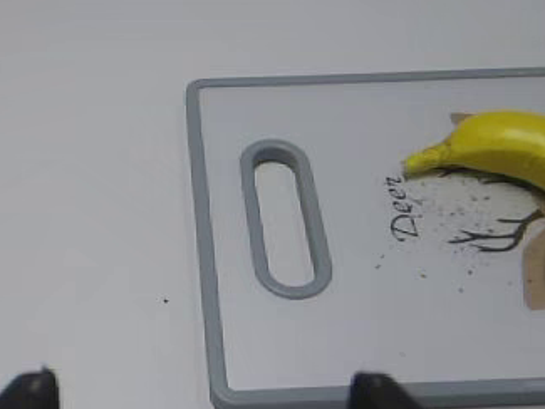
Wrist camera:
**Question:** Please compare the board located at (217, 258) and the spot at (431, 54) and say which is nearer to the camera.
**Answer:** the board located at (217, 258)

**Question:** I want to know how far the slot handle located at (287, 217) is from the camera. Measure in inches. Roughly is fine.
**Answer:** 18 in

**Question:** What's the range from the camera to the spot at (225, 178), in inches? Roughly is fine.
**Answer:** 19 in

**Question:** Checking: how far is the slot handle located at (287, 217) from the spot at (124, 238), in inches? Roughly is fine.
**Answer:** 4 in

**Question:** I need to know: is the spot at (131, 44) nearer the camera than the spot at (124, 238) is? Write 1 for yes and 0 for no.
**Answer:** 0

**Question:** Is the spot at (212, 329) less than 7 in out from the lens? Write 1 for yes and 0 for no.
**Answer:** 0

